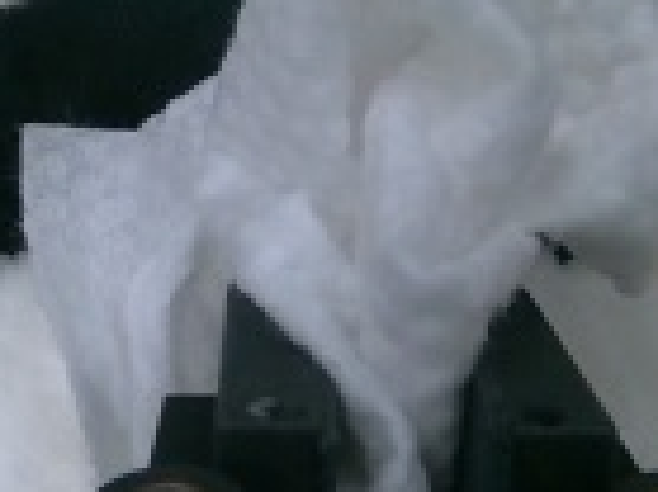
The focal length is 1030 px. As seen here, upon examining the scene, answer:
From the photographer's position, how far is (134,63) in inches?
5.01

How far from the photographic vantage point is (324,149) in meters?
0.091

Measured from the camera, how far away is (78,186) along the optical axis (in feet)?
0.351

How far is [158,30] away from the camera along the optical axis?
12.8 centimetres

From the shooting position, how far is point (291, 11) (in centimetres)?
8.8

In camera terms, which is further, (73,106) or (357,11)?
(73,106)

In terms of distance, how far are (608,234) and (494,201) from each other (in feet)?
0.039

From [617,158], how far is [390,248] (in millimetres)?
22

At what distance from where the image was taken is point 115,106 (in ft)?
0.417

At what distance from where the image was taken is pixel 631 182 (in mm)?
91

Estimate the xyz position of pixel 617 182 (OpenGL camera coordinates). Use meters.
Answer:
(0.025, 0.005, -0.091)

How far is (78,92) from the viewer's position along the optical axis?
0.426ft

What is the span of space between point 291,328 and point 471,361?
0.016 metres

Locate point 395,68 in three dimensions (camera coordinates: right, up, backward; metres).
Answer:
(0.006, 0.015, -0.089)

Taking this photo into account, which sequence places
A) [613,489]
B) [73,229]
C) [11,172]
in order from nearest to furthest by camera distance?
[613,489]
[73,229]
[11,172]

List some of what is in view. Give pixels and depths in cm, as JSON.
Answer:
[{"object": "white wipe", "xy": [400, 243], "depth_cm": 8.6}]
